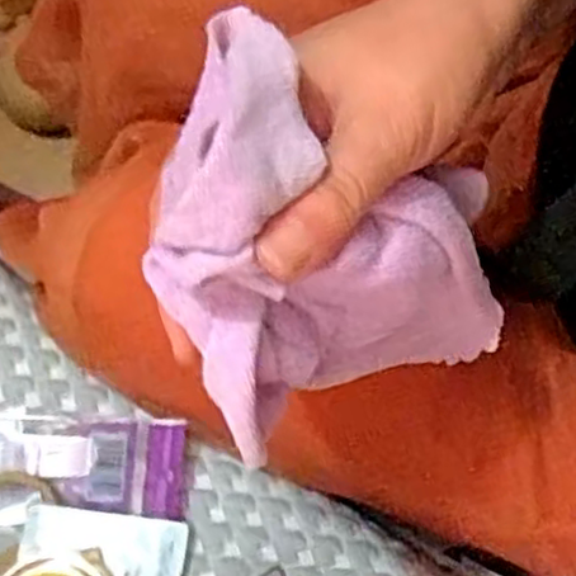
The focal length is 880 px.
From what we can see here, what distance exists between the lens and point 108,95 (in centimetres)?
51.0

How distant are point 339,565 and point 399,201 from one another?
20.5 centimetres

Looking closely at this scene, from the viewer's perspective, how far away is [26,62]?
68.4 cm

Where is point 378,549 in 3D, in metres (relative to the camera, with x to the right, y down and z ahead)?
(0.042, 0.121, 0.407)

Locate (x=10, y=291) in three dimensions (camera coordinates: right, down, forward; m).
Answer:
(-0.136, 0.001, 0.452)

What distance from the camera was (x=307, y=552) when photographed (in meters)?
0.405

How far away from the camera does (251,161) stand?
0.759ft

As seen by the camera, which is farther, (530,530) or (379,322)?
(530,530)

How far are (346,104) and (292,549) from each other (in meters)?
0.226

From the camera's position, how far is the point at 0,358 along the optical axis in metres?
0.429

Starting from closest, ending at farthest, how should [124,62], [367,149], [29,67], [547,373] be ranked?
[367,149] < [547,373] < [124,62] < [29,67]

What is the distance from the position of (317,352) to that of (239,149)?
0.256 ft

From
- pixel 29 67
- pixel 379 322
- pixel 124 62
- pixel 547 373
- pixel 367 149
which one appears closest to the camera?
pixel 367 149

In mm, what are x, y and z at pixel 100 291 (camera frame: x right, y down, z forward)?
(-83, 1, 405)

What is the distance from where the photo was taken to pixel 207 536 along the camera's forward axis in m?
0.402

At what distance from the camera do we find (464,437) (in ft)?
1.271

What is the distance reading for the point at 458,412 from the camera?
1.267 feet

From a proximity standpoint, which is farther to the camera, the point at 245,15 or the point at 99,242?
the point at 99,242

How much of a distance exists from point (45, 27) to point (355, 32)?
0.419 m

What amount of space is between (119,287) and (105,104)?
0.155m

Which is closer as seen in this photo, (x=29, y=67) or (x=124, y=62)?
(x=124, y=62)

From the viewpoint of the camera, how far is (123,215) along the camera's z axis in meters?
0.403

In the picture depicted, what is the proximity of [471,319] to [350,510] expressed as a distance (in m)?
0.147
